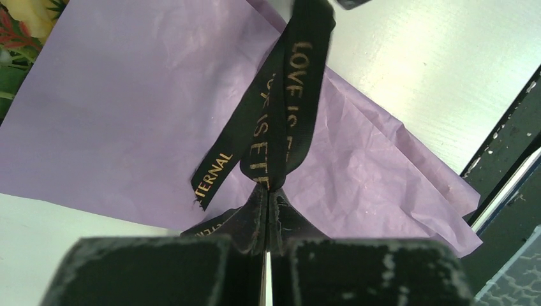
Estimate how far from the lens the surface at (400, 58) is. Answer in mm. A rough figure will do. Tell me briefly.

I'd say 249 mm.

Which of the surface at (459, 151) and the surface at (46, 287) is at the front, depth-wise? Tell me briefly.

That would be the surface at (459, 151).

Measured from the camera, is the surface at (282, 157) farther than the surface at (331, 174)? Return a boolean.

false

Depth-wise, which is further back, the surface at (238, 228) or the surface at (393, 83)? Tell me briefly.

Looks like the surface at (393, 83).

